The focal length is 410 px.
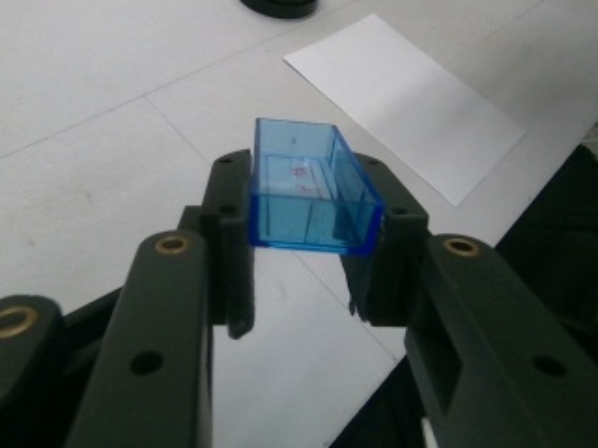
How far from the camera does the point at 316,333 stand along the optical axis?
0.189 metres

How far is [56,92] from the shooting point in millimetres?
216

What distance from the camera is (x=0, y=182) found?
0.182 m

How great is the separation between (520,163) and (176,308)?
28.8 cm

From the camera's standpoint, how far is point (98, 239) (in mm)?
182

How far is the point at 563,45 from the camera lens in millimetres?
383

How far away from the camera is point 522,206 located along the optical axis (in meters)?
0.265

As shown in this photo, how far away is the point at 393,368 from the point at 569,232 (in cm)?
16.8

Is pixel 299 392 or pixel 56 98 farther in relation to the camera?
pixel 56 98

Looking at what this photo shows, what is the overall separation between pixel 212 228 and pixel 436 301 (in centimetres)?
4.6

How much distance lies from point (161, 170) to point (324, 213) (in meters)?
0.146

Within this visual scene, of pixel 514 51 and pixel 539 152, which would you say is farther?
pixel 514 51

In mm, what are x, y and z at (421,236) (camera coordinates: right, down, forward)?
(26, 3, 89)

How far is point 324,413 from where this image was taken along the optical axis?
6.77 inches

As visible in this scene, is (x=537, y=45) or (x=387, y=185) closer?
(x=387, y=185)

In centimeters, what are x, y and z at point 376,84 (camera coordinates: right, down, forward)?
(5.4, -9.7, 28.9)

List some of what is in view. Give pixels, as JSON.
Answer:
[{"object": "clear blue rectangular cap", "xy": [311, 191]}]

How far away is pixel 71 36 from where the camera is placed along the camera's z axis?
23.9cm
